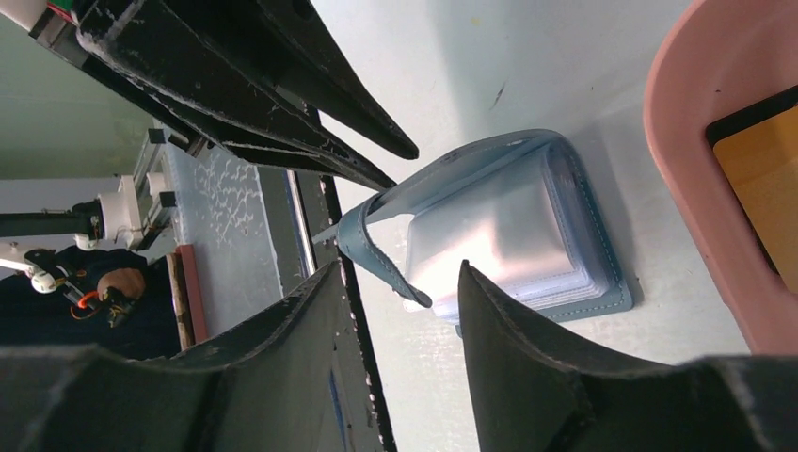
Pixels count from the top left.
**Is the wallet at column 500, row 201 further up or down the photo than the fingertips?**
Up.

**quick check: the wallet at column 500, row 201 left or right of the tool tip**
Right.

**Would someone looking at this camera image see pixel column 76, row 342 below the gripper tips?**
Yes.

